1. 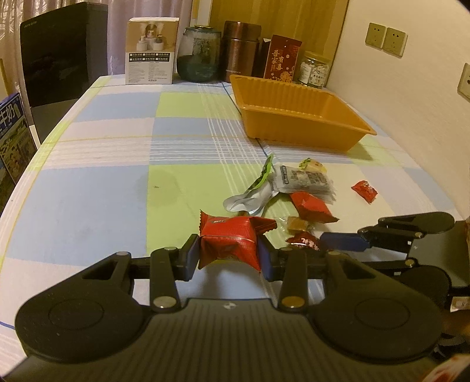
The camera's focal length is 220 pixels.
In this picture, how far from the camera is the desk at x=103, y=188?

23.2 centimetres

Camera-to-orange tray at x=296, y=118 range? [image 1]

31.2 centimetres

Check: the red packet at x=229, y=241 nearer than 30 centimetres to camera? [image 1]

Yep

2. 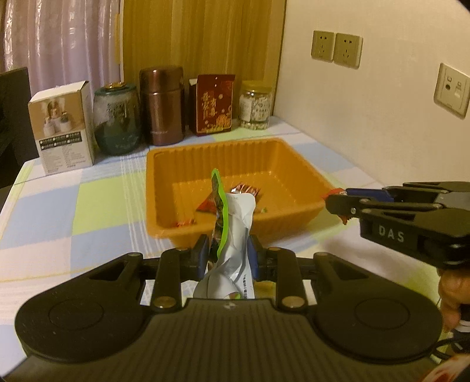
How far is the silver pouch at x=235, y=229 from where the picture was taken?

14.2 centimetres

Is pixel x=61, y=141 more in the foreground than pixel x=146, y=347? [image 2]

Nope

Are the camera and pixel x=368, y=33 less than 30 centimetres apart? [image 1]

Nope

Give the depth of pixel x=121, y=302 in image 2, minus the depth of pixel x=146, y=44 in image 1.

-38.3 centimetres

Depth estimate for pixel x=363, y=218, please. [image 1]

25.8 centimetres

